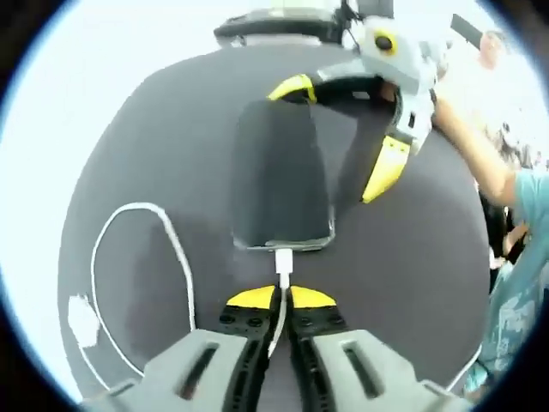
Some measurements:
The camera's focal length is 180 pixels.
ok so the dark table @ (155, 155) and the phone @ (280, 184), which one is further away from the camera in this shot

It would be the dark table.

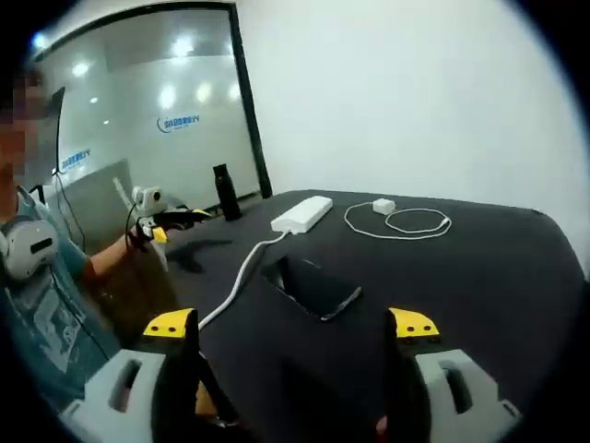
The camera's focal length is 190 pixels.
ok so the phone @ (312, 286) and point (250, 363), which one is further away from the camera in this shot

It would be the phone @ (312, 286).

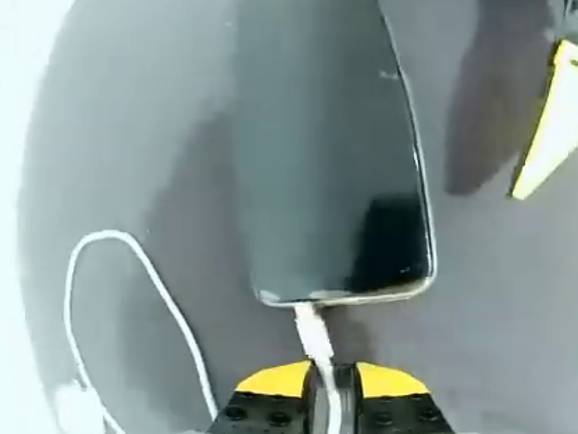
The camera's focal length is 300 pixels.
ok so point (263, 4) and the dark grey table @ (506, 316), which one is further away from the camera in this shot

It would be point (263, 4).

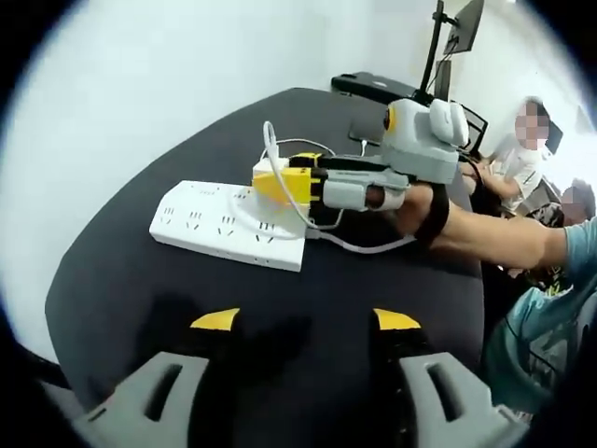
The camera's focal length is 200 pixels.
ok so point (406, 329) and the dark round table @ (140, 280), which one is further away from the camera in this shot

It would be the dark round table @ (140, 280).

